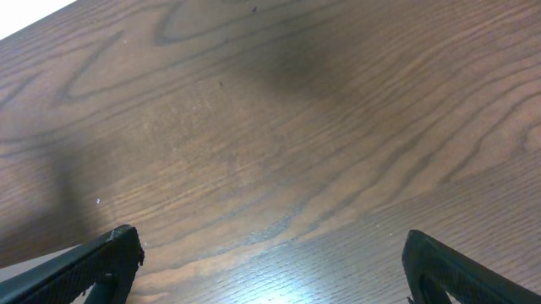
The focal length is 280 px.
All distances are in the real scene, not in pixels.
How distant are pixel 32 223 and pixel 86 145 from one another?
106mm

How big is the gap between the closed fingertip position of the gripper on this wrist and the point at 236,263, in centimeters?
19.3

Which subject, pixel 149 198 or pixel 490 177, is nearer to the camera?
pixel 490 177

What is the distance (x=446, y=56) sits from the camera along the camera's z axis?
0.850 ft

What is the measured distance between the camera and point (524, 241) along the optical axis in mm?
237

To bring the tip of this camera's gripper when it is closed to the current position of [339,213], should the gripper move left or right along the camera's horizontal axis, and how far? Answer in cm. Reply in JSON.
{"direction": "right", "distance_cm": 6.8}

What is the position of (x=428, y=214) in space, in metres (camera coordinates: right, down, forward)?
(0.146, 0.058, 0.249)

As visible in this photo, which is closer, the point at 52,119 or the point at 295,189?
the point at 295,189

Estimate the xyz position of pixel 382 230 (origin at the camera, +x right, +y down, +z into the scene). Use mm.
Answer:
(106, 74, 253)

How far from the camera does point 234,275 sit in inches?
10.56

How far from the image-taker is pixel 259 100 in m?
0.28

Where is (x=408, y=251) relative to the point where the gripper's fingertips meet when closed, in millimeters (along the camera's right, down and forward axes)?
(48, -1, -2)

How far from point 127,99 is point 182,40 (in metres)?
0.09

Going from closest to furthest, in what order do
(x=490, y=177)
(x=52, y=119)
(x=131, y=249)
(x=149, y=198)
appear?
(x=131, y=249)
(x=490, y=177)
(x=149, y=198)
(x=52, y=119)

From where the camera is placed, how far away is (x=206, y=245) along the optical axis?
0.28 meters

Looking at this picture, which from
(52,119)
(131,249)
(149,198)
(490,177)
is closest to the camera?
(131,249)

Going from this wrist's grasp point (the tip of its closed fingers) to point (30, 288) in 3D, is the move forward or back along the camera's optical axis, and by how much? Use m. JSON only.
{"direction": "back", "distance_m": 0.040}

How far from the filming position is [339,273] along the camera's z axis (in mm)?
255

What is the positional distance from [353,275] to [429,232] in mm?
79

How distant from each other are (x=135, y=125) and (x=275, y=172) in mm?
162

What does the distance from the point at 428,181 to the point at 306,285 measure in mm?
149

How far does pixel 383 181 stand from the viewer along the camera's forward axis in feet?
0.84

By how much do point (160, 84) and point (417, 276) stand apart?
11.46 inches

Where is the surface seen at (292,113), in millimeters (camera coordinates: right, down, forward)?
(25, -37, 275)

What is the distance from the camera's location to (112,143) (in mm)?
300

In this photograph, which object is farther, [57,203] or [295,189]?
[57,203]

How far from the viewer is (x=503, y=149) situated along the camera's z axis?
245mm
